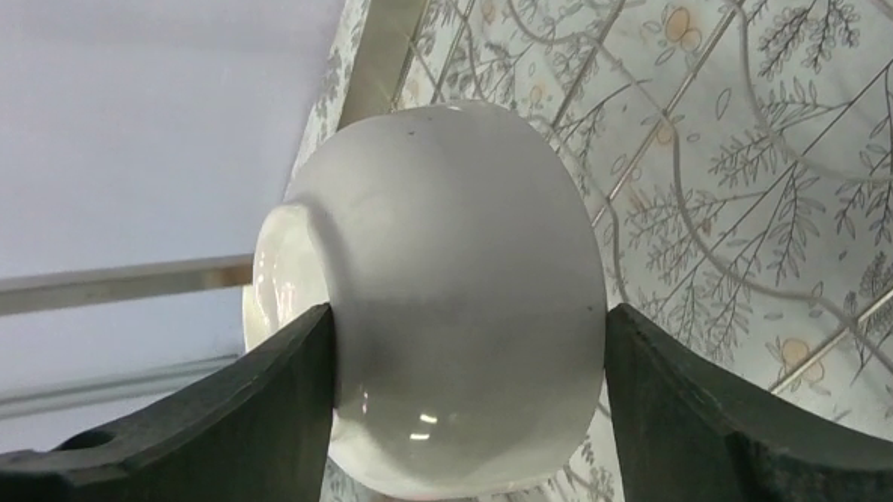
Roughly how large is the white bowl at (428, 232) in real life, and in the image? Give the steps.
True span ≈ 8.9 cm
Edges: (399, 114), (449, 496)
Span in pixels = √((449 - 399)² + (496 - 114)²) = 385 px
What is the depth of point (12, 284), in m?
0.336
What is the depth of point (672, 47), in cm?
25.8
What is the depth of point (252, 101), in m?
0.615
